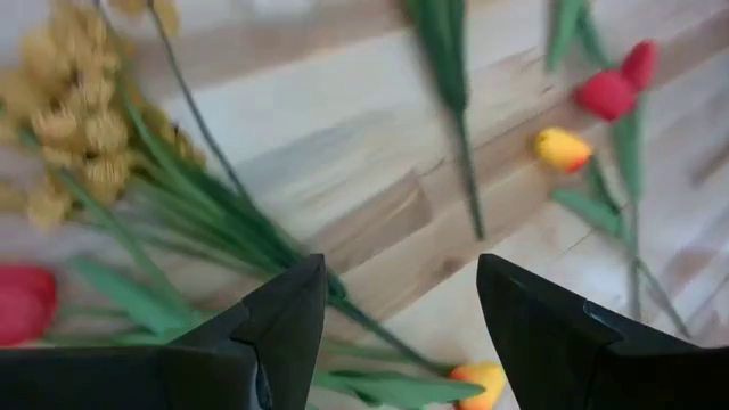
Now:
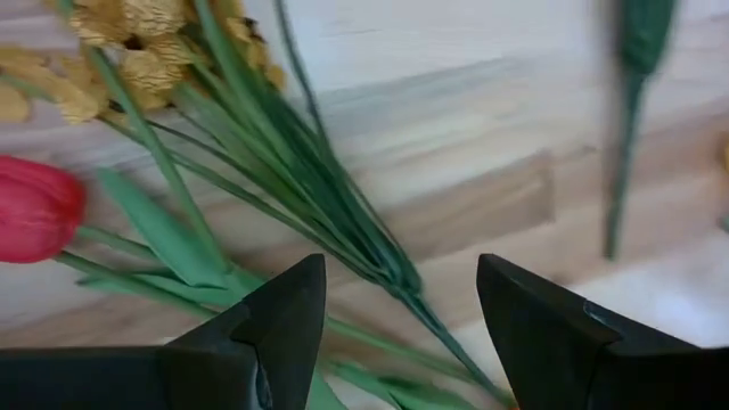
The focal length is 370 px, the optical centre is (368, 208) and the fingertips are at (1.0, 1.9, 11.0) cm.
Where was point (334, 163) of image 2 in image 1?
[259, 214]
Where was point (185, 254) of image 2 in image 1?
[152, 311]
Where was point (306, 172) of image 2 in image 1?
[239, 224]
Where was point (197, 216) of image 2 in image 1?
[161, 277]
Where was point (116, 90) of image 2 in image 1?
[79, 194]
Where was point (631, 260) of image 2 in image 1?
[497, 237]
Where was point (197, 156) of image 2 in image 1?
[150, 230]
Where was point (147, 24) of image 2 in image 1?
[104, 143]
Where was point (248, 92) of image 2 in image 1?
[182, 175]
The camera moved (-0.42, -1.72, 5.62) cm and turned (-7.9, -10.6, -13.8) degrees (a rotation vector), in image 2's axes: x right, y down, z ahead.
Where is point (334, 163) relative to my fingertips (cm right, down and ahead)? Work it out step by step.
Match in image 1: (259, 214)
Lens distortion: small
Corrected for the turn = (259, 214) rotated by (7.9, 10.6, 13.8) degrees = (337, 146)
Shift in y = 146 - 163 = -17 px
Pixels from centre = 146 - 208 = -62 px
Depth = (focal length * move down - pixels from centre * move ahead) / shift = (370 * (-1.72) - (-62) * 5.62) / (-17) = (-636.4 - (-348.44)) / (-17) = -287.96 / (-17) = 16.9 cm
Right of the camera = (x - centre x) * depth / focal length = (334 - 368) * 16.9 / 370 = -1.6 cm
Down from the camera = (y - centre y) * depth / focal length = (163 - 208) * 16.9 / 370 = -2.1 cm
Offset = (right, down, depth) - fingertips = (-1.6, -2.1, 16.9) - (1.0, 1.9, 11.0) = (-2.6, -4.0, 5.9) cm
Between the fingers? no
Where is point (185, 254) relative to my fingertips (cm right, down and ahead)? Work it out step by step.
Match in image 1: (152, 311)
Lens distortion: small
Corrected for the turn = (152, 311) rotated by (7.9, 10.6, 13.8) degrees = (228, 211)
Shift in x = 228 - 185 = 43 px
Pixels from centre = 228 - 368 = -140 px
Depth = (focal length * move right - pixels from centre * move ahead) / shift = (370 * (-0.42) - (-140) * 5.62) / 43 = (-155.4 - (-786.8)) / 43 = 631.4 / 43 = 14.7 cm
Right of the camera = (x - centre x) * depth / focal length = (185 - 368) * 14.7 / 370 = -7.3 cm
Down from the camera = (y - centre y) * depth / focal length = (254 - 208) * 14.7 / 370 = 1.8 cm
Offset = (right, down, depth) - fingertips = (-7.3, 1.8, 14.7) - (1.0, 1.9, 11.0) = (-8.3, -0.1, 3.7) cm
Between the fingers? no
